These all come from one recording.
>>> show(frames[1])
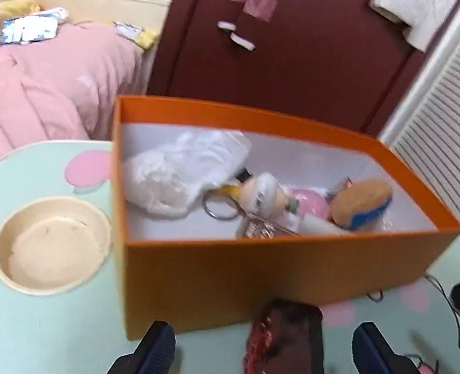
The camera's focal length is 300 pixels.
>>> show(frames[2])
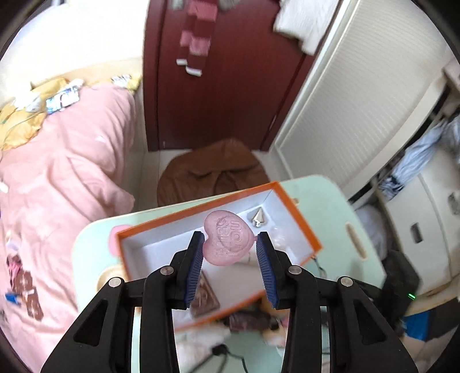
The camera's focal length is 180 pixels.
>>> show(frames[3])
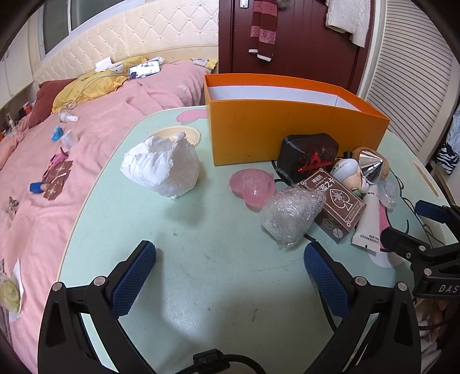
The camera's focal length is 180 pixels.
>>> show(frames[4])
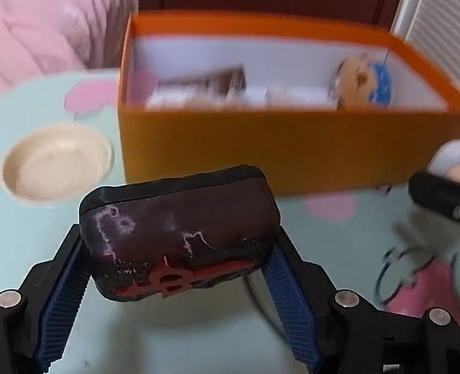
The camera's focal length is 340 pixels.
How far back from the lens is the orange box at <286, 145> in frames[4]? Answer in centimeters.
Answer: Around 16.5 cm.
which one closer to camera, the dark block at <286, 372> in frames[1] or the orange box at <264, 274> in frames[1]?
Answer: The dark block.
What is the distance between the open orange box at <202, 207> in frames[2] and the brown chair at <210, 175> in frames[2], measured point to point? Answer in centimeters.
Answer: Around 50.2 cm.
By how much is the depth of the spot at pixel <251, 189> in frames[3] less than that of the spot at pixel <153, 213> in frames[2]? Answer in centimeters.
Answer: 13.1 cm.
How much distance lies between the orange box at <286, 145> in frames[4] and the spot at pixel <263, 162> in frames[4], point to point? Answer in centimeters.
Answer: Around 1.5 cm.
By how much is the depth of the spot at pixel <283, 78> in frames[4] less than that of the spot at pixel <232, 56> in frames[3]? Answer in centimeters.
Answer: 42.0 cm.
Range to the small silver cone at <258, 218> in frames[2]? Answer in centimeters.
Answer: Around 28.5 cm.
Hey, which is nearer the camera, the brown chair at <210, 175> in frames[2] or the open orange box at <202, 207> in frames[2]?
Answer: The open orange box.
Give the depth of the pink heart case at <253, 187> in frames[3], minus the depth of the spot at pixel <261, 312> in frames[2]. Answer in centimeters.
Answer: -4.4 cm.
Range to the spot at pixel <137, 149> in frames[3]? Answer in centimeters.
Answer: Around 9.9 cm.
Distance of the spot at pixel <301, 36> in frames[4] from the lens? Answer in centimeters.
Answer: Around 25.6 cm.
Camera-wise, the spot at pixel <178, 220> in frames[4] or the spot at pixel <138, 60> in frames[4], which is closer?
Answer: The spot at pixel <178, 220> in frames[4].
